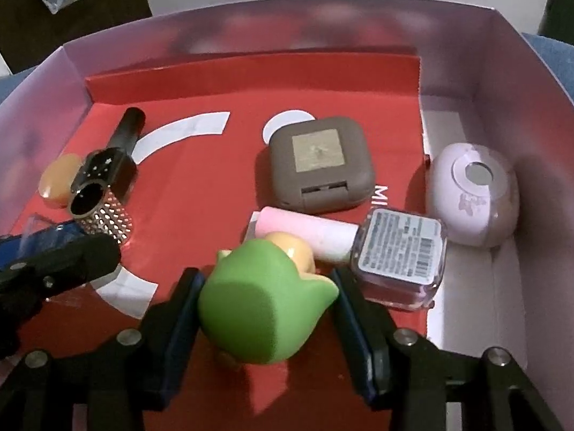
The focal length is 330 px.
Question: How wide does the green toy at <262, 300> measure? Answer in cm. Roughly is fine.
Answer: roughly 4 cm

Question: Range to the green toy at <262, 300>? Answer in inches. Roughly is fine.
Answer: About 4 in.

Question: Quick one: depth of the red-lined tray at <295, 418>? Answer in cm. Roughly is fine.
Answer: Maybe 10 cm.

